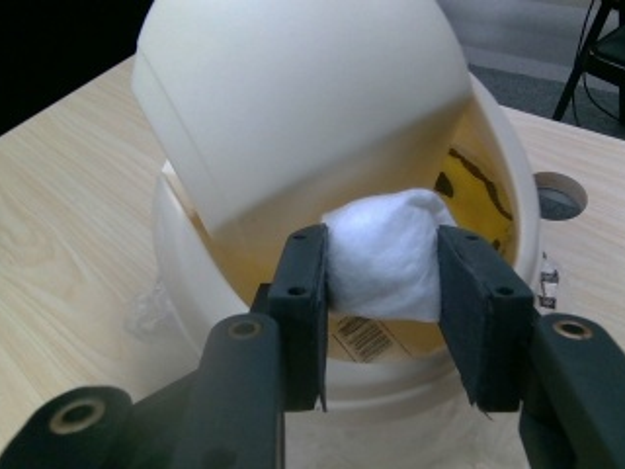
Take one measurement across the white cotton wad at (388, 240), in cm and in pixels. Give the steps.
Physical size: about 3.0 cm
Opposite edges: (388, 194), (388, 317)
Size in the image = 317 - 194 = 123 px
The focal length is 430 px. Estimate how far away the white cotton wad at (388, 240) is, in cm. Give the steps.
Depth = focal length * physical size / size in the image = 430 * 3.0 / 123 = 10.5 cm
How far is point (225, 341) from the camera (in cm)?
6.5
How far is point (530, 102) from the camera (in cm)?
141.2
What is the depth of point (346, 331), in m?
0.266
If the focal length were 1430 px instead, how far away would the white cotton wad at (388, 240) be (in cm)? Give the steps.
Depth = focal length * physical size / size in the image = 1430 * 3.0 / 123 = 34.9 cm
